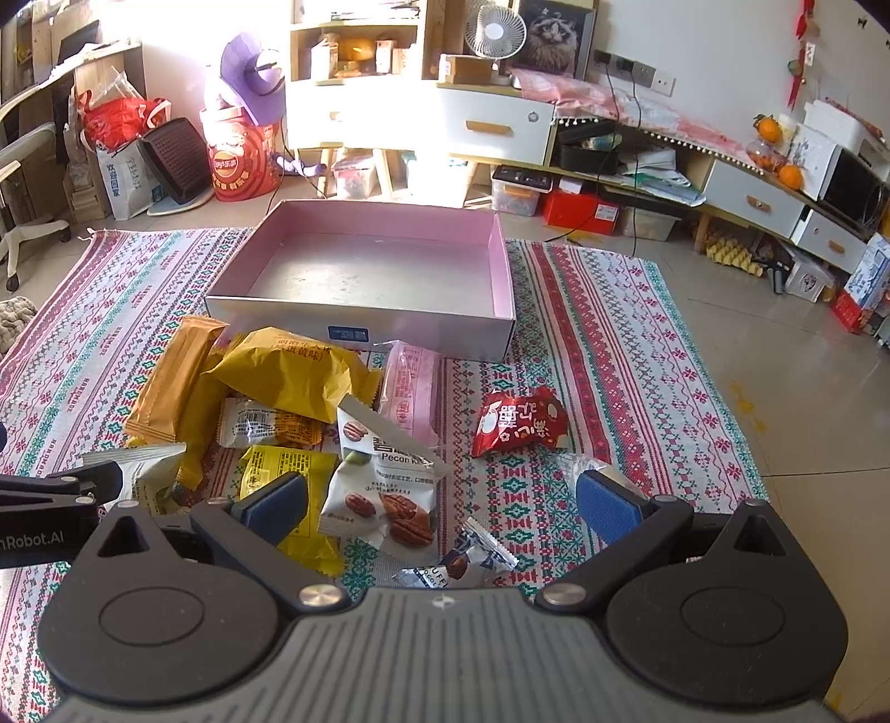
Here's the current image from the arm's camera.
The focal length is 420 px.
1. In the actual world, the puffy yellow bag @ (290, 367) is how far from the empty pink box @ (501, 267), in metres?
0.22 metres.
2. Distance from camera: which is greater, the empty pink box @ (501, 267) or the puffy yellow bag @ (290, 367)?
The empty pink box.
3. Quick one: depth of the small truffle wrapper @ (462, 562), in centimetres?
20 centimetres.
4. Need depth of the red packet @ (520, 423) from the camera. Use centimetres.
26 centimetres.
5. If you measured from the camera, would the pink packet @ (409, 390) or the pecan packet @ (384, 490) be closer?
The pecan packet.
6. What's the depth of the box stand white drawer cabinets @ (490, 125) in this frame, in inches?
39 inches.
